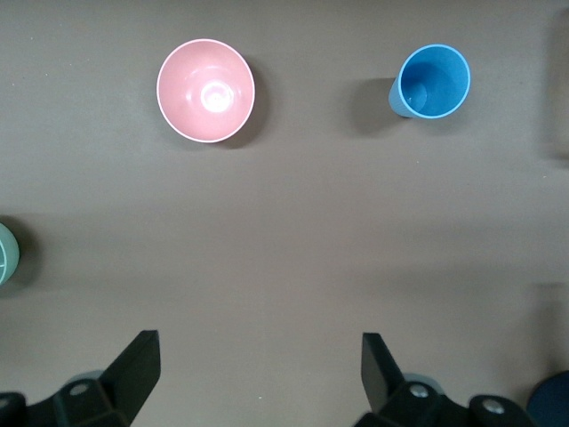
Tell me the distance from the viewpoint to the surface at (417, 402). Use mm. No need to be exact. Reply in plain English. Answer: About 98 mm from the camera.
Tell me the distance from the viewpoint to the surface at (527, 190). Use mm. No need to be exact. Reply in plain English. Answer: About 513 mm from the camera.
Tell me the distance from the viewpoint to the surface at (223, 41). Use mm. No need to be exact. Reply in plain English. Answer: About 505 mm from the camera.
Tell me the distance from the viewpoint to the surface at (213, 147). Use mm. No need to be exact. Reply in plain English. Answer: About 531 mm from the camera.
